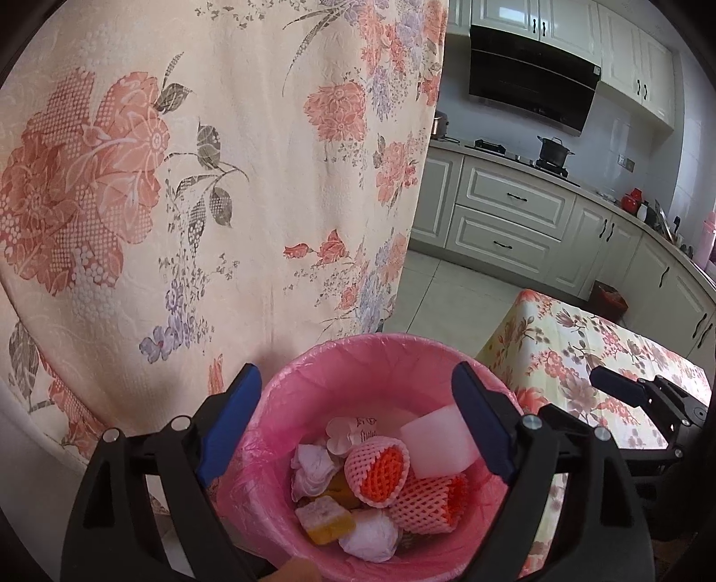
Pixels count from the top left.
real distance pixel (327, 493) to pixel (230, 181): 0.34 m.
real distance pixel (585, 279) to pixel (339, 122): 1.89 m.
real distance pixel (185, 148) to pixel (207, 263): 0.08 m.
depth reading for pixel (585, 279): 1.35 m.
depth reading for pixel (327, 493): 0.27 m.
